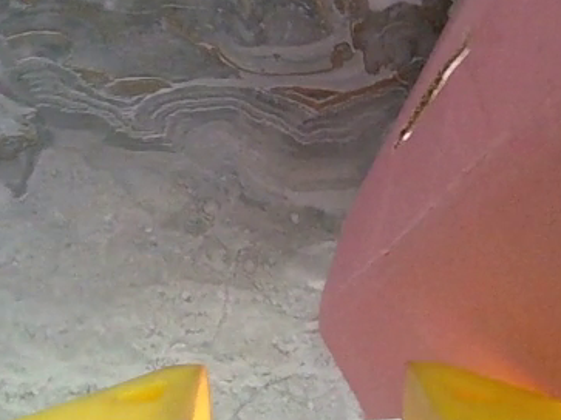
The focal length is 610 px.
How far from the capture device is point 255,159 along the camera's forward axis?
175mm

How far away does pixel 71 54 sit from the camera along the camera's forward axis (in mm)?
163

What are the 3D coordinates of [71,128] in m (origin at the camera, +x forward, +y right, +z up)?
(0.160, -0.055, 0.021)

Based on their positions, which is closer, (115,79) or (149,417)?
(149,417)

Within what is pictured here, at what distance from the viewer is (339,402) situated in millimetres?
168

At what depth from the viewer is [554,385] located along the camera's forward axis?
0.279ft

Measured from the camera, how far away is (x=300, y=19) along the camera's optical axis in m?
0.189

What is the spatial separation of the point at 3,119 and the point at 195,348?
7.6 cm

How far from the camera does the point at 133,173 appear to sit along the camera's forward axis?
16.3 centimetres

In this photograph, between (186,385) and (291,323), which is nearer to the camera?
(186,385)

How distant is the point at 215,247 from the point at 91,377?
0.044 metres

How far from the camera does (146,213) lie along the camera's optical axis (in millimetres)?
161

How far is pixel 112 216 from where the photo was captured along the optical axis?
158mm

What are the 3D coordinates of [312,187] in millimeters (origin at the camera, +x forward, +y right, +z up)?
(179, 10, 7)

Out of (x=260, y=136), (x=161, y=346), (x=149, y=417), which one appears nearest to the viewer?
(x=149, y=417)

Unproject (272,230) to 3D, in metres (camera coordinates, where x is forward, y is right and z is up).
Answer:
(0.172, -0.002, -0.006)

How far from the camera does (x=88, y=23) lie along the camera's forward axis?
16.7 centimetres

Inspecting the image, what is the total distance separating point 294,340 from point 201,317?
26 mm

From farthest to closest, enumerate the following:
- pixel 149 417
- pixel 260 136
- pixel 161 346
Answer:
pixel 260 136 > pixel 161 346 > pixel 149 417

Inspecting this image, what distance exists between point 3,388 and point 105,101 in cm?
7.5

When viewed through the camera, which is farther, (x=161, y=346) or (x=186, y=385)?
(x=161, y=346)

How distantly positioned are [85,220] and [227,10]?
0.076 metres
